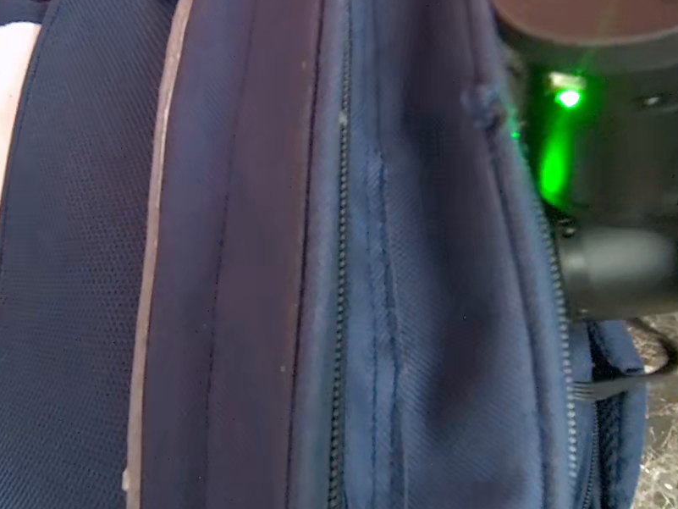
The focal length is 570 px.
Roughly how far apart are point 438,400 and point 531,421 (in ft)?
0.055

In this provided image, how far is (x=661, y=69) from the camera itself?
0.350 ft

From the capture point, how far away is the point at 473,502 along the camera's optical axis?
0.342 feet

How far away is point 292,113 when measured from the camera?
111 millimetres

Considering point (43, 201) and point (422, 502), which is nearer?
point (422, 502)

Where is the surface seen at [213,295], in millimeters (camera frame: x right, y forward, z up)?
(-26, 115, -8)

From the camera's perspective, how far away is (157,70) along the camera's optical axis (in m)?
0.167

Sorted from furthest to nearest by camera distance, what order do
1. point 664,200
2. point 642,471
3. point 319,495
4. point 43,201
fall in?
1. point 642,471
2. point 43,201
3. point 664,200
4. point 319,495

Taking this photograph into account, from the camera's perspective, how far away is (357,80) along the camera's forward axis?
121 mm

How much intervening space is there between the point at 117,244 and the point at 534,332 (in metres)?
0.112

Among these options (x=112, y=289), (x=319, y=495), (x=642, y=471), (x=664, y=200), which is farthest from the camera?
(x=642, y=471)

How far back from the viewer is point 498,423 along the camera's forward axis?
0.105 meters

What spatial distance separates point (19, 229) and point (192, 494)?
10.8 centimetres

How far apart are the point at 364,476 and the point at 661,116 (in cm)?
8.4

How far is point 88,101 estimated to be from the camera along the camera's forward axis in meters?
0.178

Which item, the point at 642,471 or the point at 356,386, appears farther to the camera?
the point at 642,471

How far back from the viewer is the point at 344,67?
11.3cm

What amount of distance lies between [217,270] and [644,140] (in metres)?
0.088

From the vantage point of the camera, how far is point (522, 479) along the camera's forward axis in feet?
0.335

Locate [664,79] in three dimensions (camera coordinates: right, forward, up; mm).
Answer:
(58, 108, 29)

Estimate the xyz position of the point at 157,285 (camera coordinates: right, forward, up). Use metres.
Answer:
(-0.040, 0.122, -0.006)

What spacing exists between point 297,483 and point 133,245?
0.086 metres
